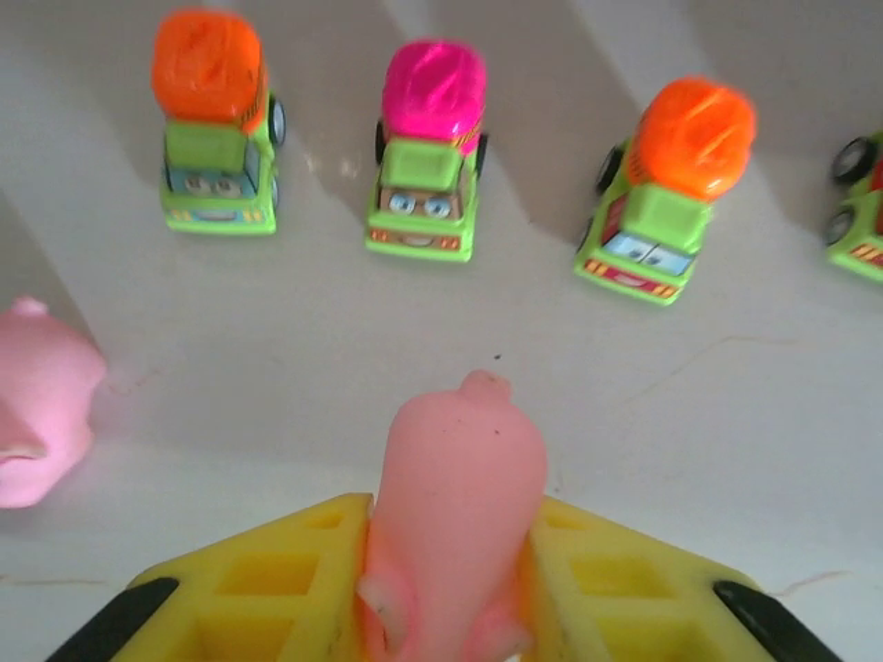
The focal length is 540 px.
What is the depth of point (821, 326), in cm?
15.5
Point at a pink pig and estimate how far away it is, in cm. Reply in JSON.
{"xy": [464, 462], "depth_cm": 8.0}
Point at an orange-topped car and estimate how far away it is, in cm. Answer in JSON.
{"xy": [660, 179], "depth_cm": 13.0}
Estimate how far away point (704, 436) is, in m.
0.147
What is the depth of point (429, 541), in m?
0.075
